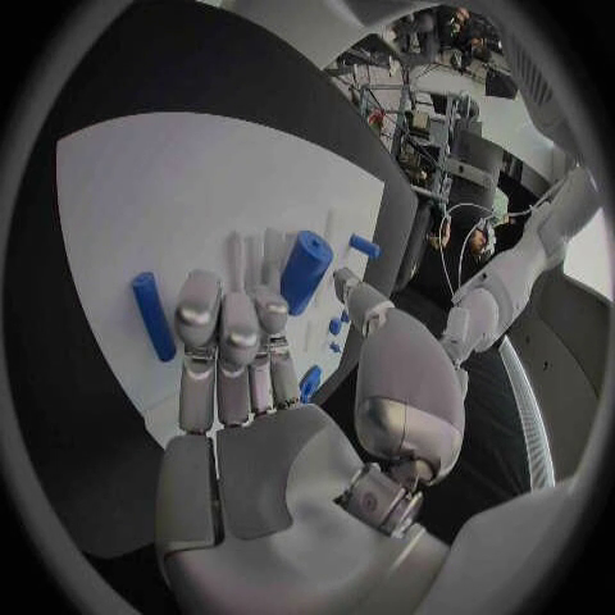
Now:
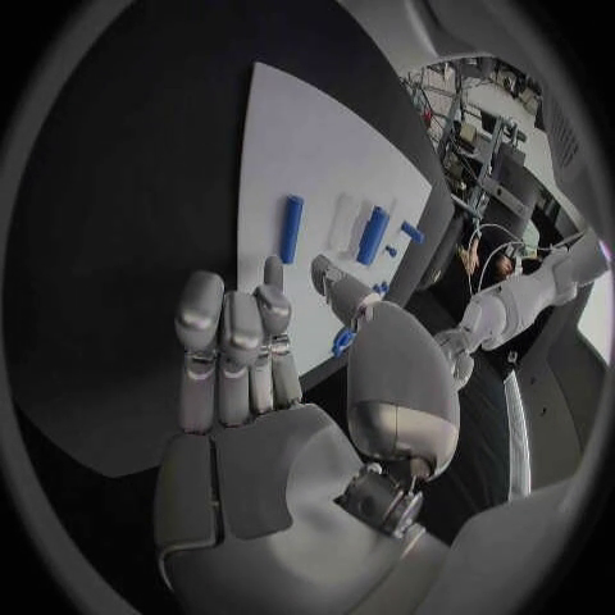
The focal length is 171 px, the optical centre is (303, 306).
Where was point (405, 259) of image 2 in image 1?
[368, 275]
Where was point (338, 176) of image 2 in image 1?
[219, 217]
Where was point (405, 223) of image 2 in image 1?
[354, 237]
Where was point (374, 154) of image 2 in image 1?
[278, 164]
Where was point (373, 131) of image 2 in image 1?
[266, 132]
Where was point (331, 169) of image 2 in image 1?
[202, 213]
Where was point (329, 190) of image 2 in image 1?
[210, 241]
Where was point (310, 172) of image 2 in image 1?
[169, 232]
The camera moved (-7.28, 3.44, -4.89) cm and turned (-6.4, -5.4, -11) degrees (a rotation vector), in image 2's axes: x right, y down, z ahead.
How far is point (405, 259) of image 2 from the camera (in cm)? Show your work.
Same point in image 1: (368, 275)
Lens distortion: too large to triangulate
Depth by eye ≈ 39.8 cm
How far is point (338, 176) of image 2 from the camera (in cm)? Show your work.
Same point in image 1: (219, 217)
Lens distortion: too large to triangulate
Depth by eye ≈ 15.2 cm
